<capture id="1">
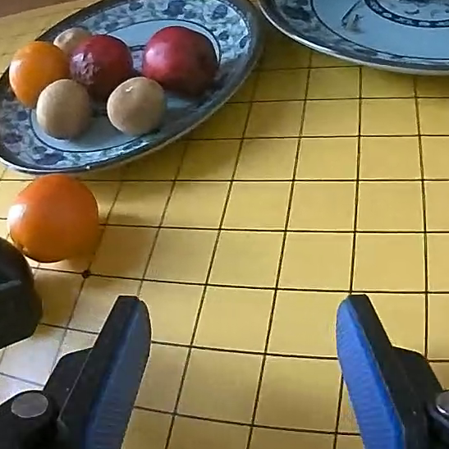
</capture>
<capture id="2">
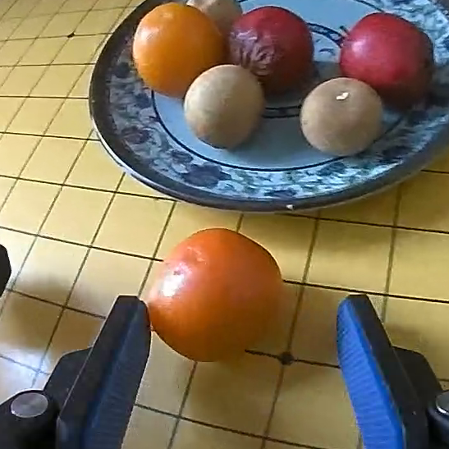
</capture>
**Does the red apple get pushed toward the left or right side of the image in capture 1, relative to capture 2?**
Left

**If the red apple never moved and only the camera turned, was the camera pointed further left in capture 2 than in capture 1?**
Yes

